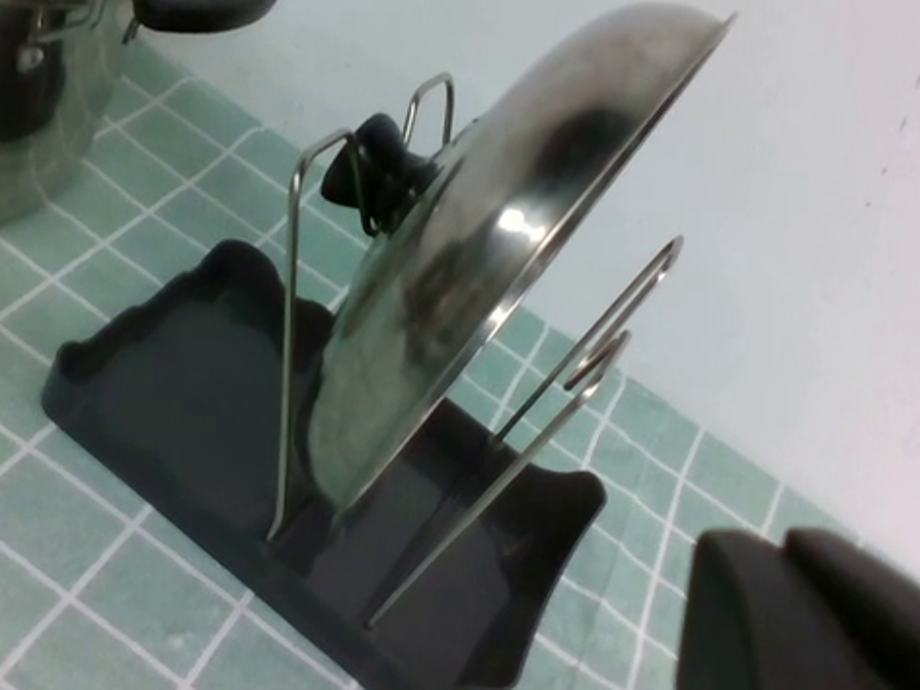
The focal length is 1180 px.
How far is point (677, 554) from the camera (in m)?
0.545
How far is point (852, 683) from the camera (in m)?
0.085
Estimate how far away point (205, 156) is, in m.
0.605
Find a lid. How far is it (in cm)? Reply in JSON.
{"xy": [505, 258], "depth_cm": 31.0}
